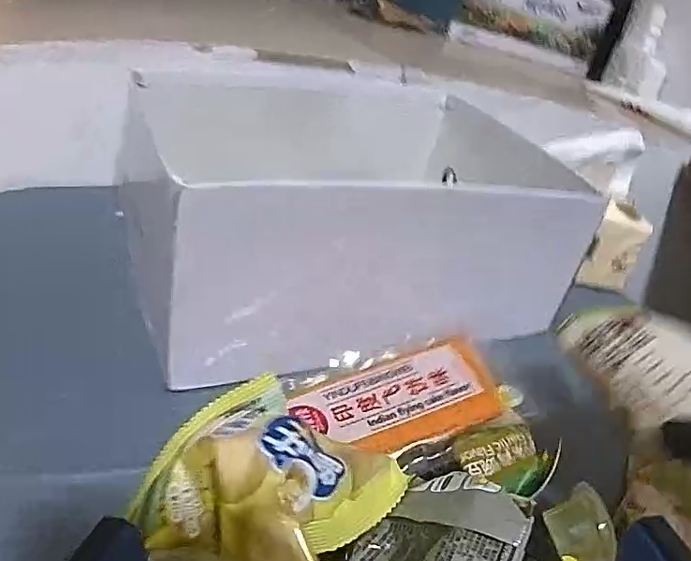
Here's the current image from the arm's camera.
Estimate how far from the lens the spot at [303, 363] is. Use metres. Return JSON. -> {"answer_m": 0.326}
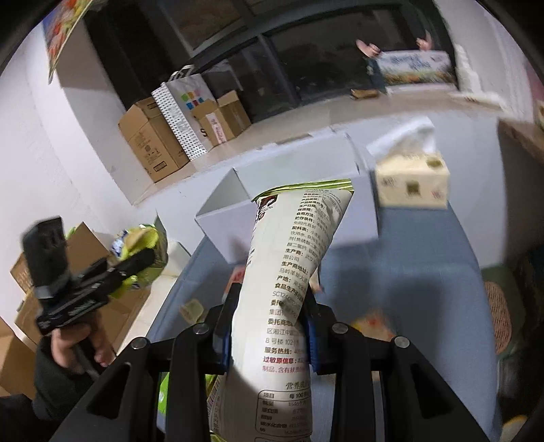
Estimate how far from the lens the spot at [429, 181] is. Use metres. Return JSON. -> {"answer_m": 0.252}
